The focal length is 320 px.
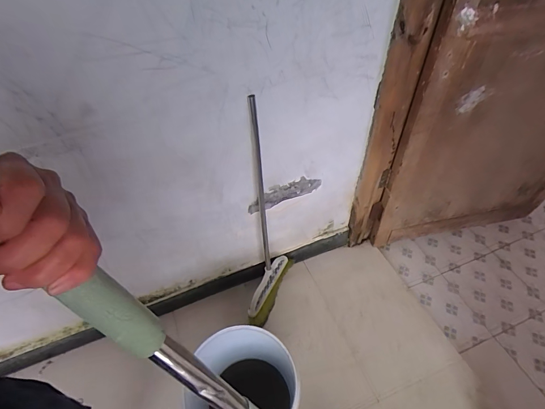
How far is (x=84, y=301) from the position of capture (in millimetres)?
216

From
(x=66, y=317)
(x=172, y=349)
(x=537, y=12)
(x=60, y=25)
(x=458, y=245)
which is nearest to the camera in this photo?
(x=172, y=349)

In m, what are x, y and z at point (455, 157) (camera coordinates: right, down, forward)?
(0.644, -0.164, 1.115)

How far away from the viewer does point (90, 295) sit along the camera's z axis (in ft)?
0.718

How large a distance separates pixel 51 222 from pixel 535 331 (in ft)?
5.296

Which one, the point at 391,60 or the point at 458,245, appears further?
the point at 458,245

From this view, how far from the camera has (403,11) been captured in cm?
73.0

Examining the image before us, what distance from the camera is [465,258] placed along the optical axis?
1.436 m

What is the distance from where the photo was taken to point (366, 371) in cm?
111.5

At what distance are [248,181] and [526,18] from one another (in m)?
0.813

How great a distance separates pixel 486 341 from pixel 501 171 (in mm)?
648

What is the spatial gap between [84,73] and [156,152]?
222mm

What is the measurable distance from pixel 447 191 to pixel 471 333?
1.834ft

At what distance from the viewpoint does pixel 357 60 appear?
0.819 meters

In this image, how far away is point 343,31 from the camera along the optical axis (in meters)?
0.753

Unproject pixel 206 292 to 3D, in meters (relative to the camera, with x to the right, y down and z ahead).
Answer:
(-0.271, 0.361, 1.301)

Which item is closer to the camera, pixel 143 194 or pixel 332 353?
pixel 143 194

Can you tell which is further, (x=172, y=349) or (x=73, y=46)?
(x=73, y=46)

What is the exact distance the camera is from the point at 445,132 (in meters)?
1.012

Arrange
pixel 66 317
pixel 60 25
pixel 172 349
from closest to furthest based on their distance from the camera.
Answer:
pixel 172 349 < pixel 60 25 < pixel 66 317

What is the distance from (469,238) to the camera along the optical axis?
1.489 metres

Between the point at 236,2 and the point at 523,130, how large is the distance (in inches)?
40.53

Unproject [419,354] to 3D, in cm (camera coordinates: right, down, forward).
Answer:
(52.6, 53.9, 113.6)
